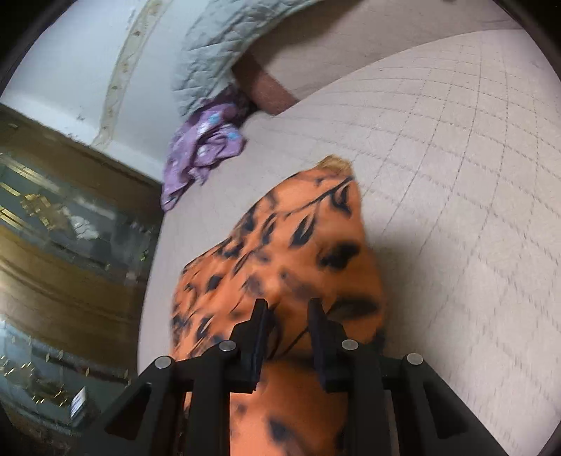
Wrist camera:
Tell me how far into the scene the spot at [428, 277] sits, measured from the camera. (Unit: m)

0.119 m

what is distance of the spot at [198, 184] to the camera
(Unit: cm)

52.8 cm

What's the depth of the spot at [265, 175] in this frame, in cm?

30.9 cm

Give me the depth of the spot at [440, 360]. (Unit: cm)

9.2 cm

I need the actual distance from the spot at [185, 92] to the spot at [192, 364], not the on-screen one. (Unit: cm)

48.8 cm

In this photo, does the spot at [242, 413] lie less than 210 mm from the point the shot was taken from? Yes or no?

yes

